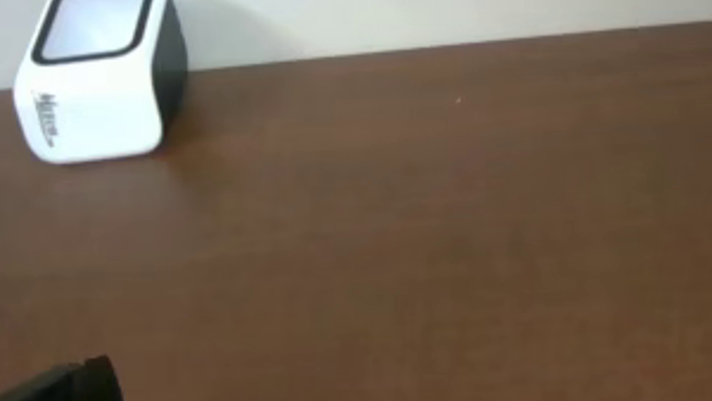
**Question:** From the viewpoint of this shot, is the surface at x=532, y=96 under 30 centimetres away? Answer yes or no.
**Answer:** No.

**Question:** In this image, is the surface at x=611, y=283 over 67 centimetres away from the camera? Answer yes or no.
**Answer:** No.

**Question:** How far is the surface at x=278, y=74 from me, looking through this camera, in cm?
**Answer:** 62.6 centimetres.

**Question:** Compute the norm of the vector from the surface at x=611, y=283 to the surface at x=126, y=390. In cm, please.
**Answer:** 22.2 centimetres.

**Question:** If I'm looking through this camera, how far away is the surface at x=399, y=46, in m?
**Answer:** 0.626 metres.

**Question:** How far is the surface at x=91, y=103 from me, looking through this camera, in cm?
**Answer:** 52.6 centimetres.

